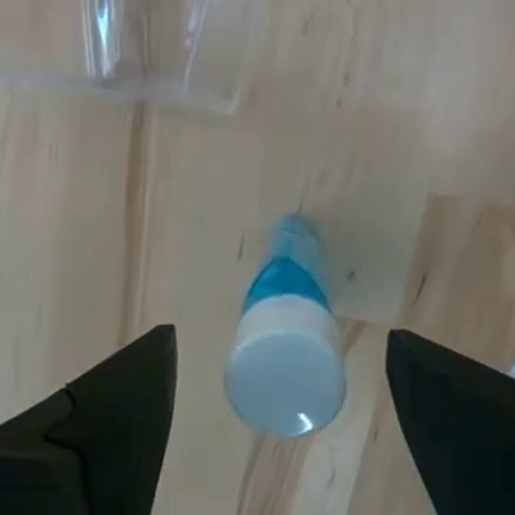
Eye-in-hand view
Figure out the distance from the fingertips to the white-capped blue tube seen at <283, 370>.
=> 1.3 cm
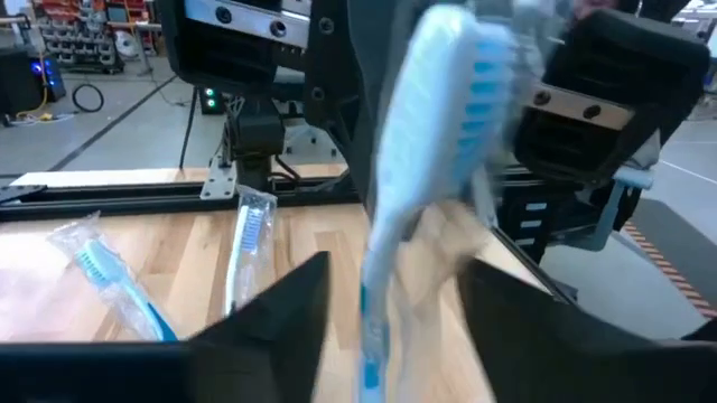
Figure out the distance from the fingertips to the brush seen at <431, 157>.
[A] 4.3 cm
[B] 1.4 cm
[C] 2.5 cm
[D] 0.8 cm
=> A
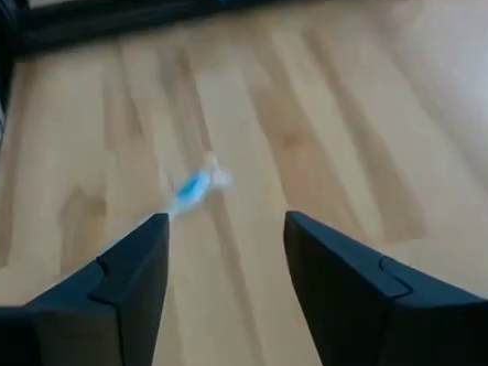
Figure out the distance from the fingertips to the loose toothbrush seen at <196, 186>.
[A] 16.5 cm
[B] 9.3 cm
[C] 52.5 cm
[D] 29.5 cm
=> A
